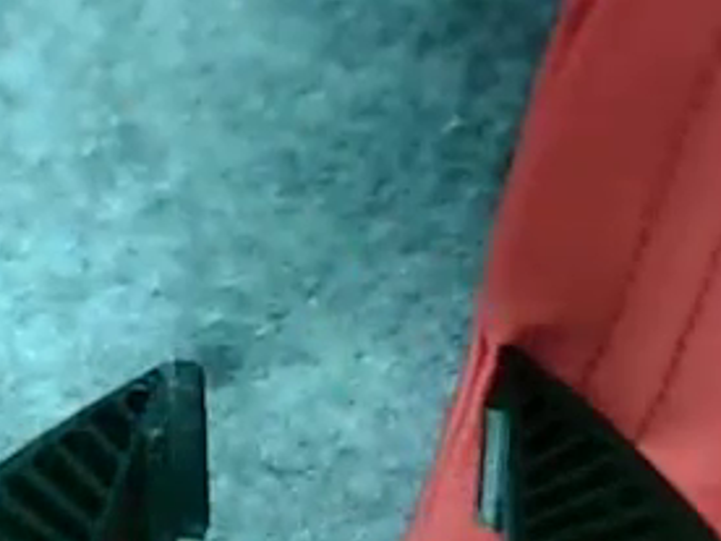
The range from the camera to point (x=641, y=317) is 121 millimeters.
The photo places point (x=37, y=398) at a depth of 127 millimeters.
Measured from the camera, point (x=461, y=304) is 125 millimeters away.
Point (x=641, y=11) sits 101 millimeters from the camera.
